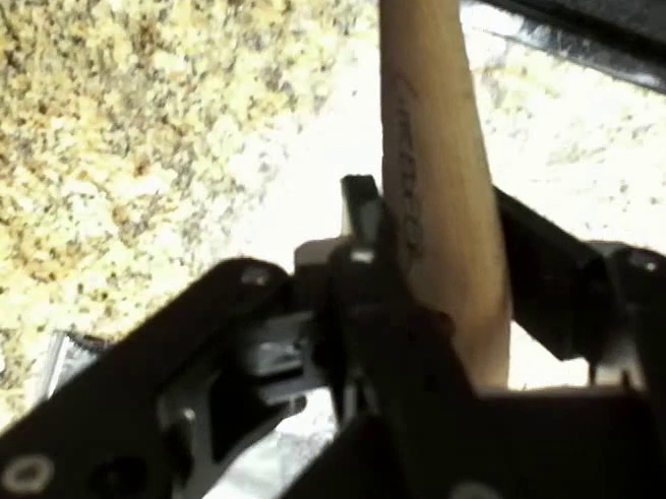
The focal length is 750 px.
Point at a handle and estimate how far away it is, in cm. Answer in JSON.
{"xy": [425, 63], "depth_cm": 14.8}
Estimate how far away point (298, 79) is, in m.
0.454
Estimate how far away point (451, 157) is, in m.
0.143
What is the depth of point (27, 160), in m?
0.503
